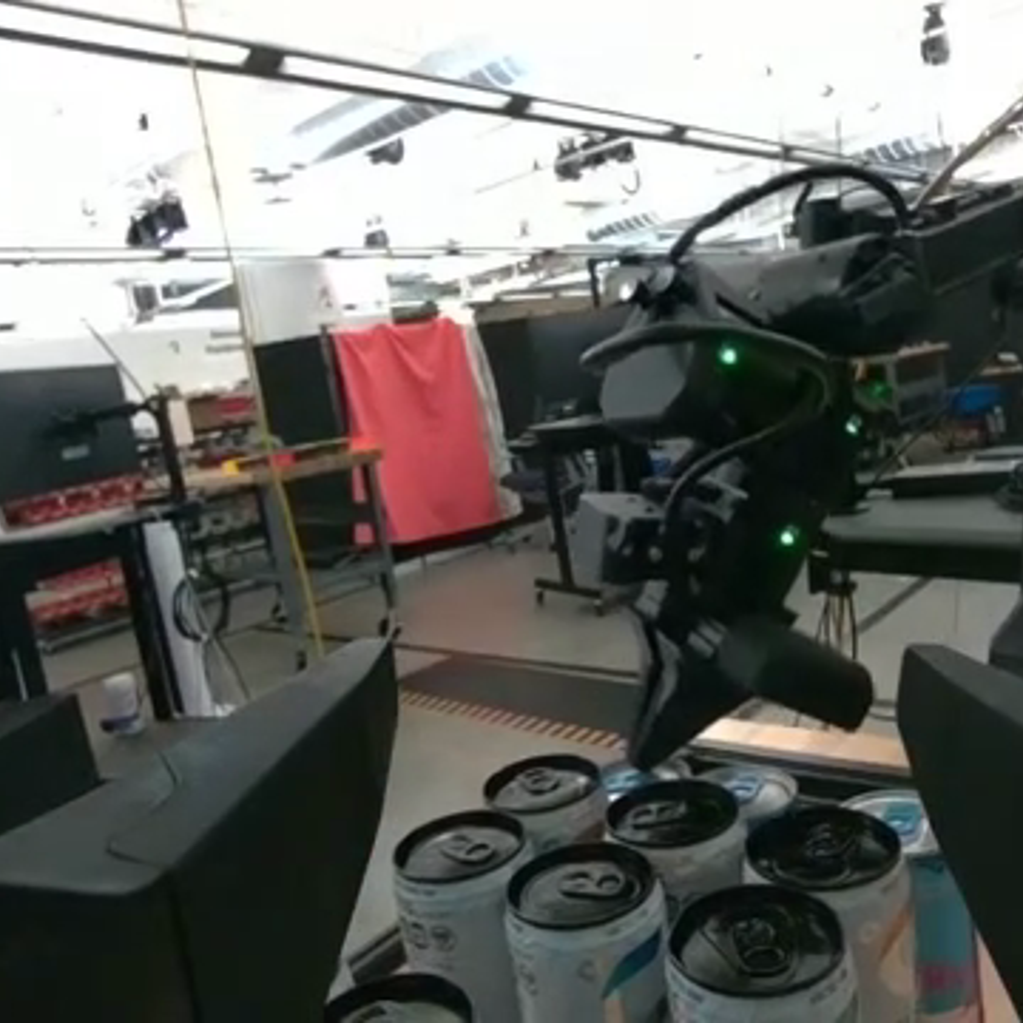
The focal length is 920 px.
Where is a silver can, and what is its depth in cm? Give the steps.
Position in the image: (757, 950)
Endpoints: (669, 954), (848, 954)
Apparent span = 848 - 669 = 179 px
Physical span ≈ 5.3 cm
Depth = focal length * physical span / apparent span = 920 * 5.3 / 179 = 27.2 cm
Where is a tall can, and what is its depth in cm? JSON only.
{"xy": [825, 851], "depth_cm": 32.6}
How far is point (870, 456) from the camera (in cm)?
44.3
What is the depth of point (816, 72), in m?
4.886
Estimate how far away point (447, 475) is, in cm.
554.1
